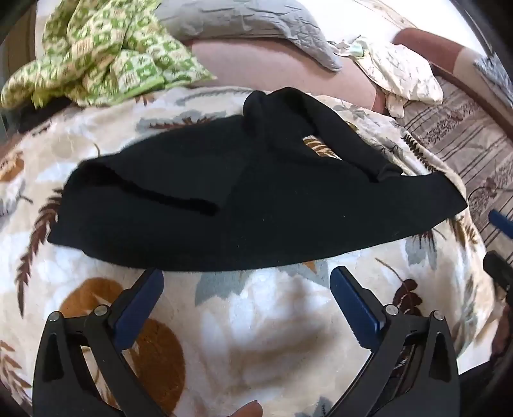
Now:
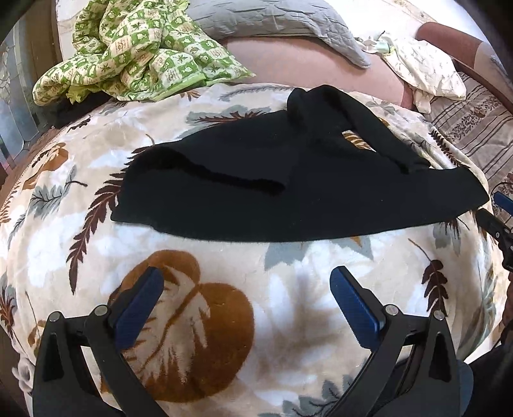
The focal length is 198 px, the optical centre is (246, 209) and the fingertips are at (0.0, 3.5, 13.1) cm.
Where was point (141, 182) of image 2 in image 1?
[77, 200]
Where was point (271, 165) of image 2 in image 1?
[206, 181]
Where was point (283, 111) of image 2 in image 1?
[239, 116]
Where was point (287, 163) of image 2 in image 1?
[226, 178]
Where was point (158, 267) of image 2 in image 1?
[90, 295]
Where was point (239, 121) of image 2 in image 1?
[188, 128]
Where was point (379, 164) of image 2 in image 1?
[343, 173]
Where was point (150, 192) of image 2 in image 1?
[84, 212]
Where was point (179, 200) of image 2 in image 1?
[110, 221]
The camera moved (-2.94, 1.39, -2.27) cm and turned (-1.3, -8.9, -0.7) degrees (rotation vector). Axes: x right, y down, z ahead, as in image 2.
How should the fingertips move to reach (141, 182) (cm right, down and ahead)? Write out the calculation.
Same point in image 1: (77, 200)
Lens distortion: too large to triangulate
Estimated depth ≈ 18.4 cm
Right of the camera ≈ -11.0 cm
Down from the camera ≈ -2.8 cm
From the fingertips = (right, down, depth) - fingertips = (-11.0, -2.8, 18.4) - (0.0, 3.5, 13.1) = (-11.0, -6.3, 5.3) cm
Between the fingers? no
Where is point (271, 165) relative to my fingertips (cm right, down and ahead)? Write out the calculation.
Same point in image 1: (206, 181)
Lens distortion: small
Without the rotation = (206, 181) rotated by (1.3, 8.9, 0.7) degrees = (238, 177)
Parallax in x = 238 - 271 = -33 px
Pixels from centre = 238 - 246 = -8 px
Depth = (focal length · move right - pixels from centre · move ahead) / parallax = (198 · (-2.94) - (-8) · (-2.27)) / (-33) = (-582.12 - 18.16) / (-33) = -600.28 / (-33) = 18.2 cm
Right of the camera = (x - centre x) · depth / focal length = (271 - 246) · 18.2 / 198 = 2.3 cm
Down from the camera = (y - centre y) · depth / focal length = (165 - 209) · 18.2 / 198 = -4.0 cm
From the fingertips = (right, down, depth) - fingertips = (2.3, -4.0, 18.2) - (0.0, 3.5, 13.1) = (2.3, -7.5, 5.1) cm
Between the fingers? no
